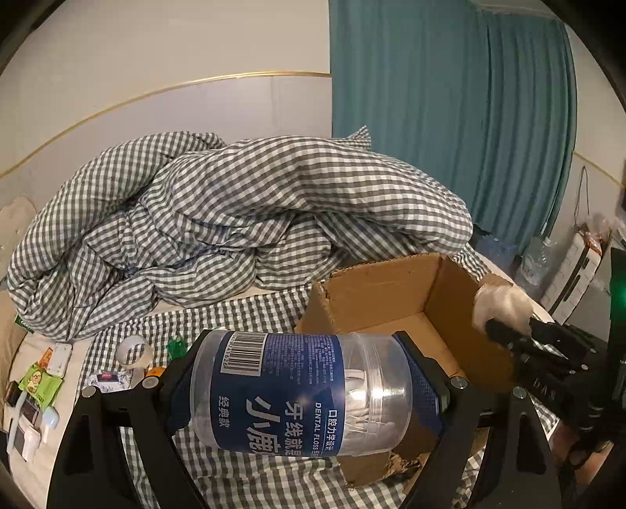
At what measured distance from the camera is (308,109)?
1105 mm

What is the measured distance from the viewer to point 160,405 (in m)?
0.068

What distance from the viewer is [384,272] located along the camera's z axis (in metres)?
0.373

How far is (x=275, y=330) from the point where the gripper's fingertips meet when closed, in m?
0.341

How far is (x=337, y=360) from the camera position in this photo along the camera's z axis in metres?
0.093

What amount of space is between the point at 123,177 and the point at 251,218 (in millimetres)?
299

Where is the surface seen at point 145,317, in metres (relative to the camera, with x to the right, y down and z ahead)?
(-0.370, 0.116, 0.470)

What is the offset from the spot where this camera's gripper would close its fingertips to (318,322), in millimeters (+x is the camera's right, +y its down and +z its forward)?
(19, 37, 185)

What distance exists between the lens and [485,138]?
1531mm

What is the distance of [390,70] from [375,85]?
0.175 m

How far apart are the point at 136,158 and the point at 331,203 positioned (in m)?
0.426

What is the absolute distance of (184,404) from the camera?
78 mm

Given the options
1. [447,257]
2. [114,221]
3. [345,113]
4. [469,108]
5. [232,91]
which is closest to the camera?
[447,257]

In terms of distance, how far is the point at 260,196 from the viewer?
0.409 metres

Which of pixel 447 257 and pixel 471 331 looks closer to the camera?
pixel 471 331

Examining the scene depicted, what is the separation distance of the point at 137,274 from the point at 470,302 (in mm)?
675

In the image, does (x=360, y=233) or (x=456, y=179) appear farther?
(x=456, y=179)

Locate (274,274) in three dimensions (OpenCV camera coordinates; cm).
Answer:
(-6.8, 1.5, 54.5)

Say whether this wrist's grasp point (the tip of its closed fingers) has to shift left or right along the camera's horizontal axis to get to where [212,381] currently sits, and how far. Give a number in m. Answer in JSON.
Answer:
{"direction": "left", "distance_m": 0.036}

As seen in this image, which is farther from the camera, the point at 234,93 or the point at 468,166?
the point at 468,166

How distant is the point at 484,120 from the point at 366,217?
224.2 centimetres

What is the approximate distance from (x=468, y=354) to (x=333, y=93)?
1.389m

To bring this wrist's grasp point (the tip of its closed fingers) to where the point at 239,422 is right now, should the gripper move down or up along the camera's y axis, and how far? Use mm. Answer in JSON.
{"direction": "down", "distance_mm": 25}

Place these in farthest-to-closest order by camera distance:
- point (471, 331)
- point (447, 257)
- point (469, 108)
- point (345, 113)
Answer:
1. point (469, 108)
2. point (345, 113)
3. point (447, 257)
4. point (471, 331)

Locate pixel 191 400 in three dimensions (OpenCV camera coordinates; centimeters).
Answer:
(-4.7, 5.5, 8.1)

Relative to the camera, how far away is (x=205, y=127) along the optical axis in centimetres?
100.5

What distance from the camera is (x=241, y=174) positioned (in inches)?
15.33
